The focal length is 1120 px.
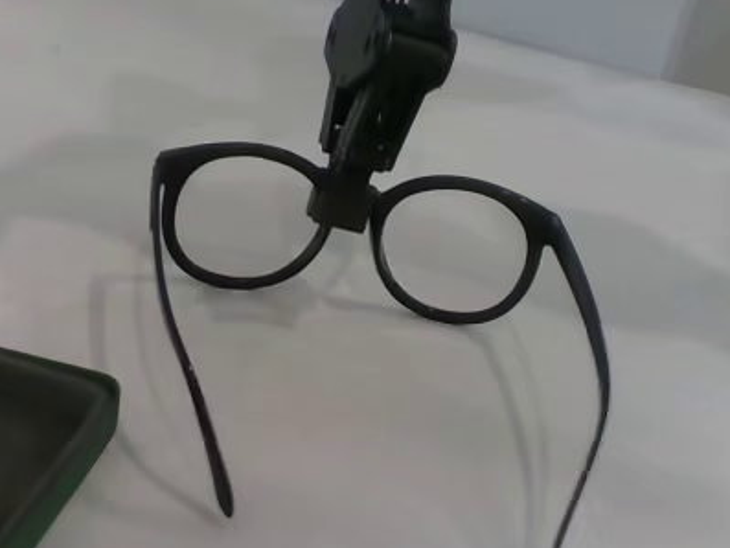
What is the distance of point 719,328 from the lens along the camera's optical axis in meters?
0.46

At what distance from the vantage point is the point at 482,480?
0.33 metres

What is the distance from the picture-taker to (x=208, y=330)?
1.247 feet

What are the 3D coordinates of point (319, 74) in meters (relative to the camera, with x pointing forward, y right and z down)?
(0.683, -0.028, -0.121)

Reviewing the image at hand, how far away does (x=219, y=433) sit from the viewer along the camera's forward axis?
0.33m

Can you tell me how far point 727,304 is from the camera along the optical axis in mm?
484

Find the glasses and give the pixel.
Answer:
(455, 249)

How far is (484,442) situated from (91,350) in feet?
0.42

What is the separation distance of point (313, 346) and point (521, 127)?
0.32 m

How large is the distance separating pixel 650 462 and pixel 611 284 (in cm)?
13.5

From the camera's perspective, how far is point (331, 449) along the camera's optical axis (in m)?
0.33

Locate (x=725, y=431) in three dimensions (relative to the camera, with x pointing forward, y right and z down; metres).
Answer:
(0.387, 0.122, 0.053)

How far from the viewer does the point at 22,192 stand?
0.45 m

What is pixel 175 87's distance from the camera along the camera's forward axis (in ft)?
2.00

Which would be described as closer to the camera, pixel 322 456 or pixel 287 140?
pixel 322 456

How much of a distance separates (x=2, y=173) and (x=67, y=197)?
0.03 metres

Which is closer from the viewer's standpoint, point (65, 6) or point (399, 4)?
point (399, 4)

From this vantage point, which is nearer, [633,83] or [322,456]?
[322,456]
